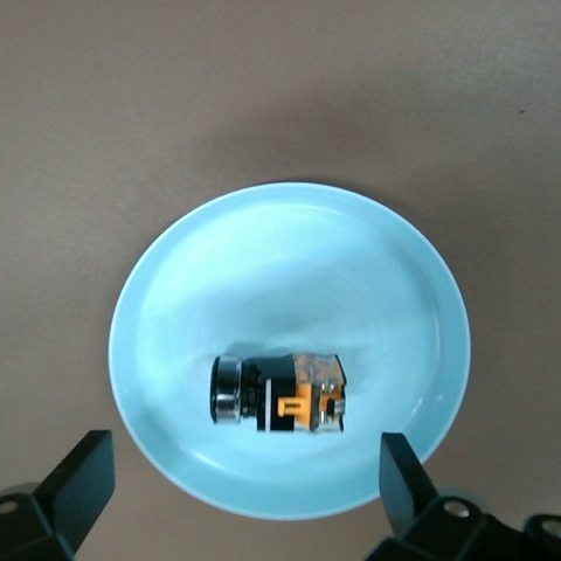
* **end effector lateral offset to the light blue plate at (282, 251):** right 1.4 centimeters
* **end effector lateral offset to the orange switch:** right 1.3 centimeters
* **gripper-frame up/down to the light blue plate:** up 7.3 centimeters
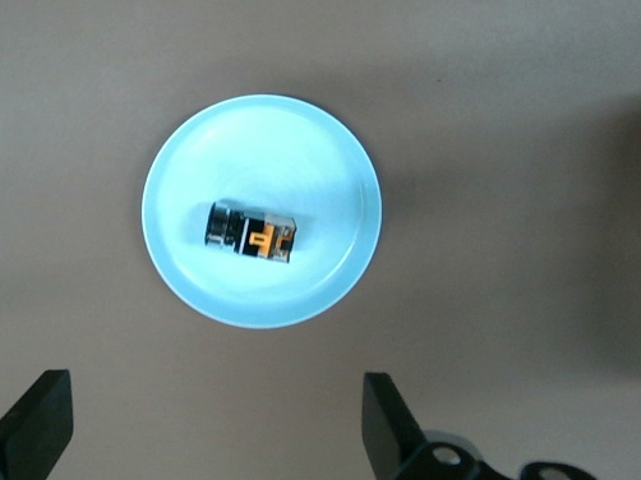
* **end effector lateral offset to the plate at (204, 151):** left 2.3 centimeters
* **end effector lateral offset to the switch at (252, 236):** right 1.3 centimeters
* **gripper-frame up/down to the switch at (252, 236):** up 2.6 centimeters
